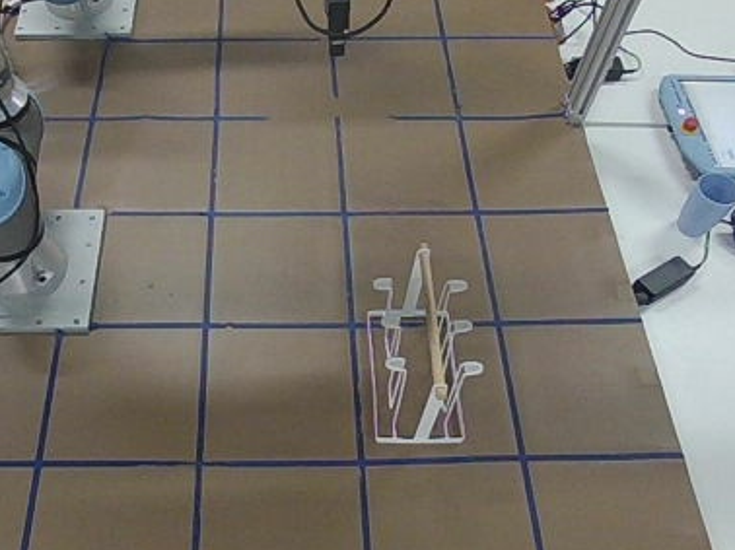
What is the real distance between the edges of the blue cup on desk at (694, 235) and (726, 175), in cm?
12.4
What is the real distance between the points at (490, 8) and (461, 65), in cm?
21.0
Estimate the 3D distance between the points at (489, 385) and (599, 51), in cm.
64.8
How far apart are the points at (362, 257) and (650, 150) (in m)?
0.708
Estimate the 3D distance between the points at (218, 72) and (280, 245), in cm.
47.8
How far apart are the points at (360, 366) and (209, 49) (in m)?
0.821
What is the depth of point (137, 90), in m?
1.466
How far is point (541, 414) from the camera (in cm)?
109.5
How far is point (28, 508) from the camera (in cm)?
103.3
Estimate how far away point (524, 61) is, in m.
1.504
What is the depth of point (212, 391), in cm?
112.2
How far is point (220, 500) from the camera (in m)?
1.037
